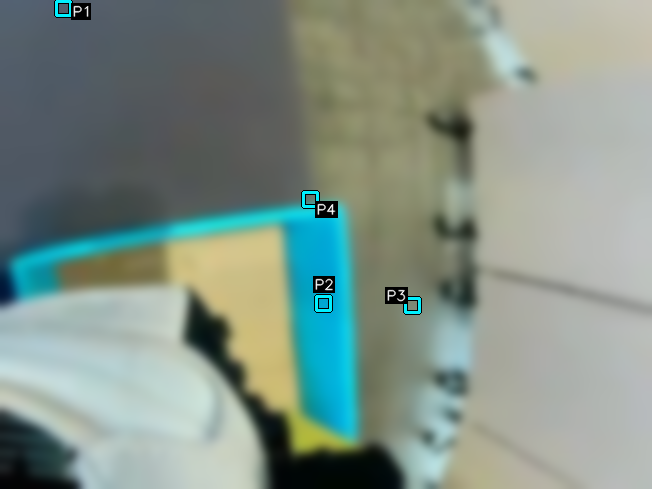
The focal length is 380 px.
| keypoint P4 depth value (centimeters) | 50.3 |
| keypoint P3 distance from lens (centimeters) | 169.7 |
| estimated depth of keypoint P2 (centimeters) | 41.2 |
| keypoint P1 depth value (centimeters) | 31.3 |
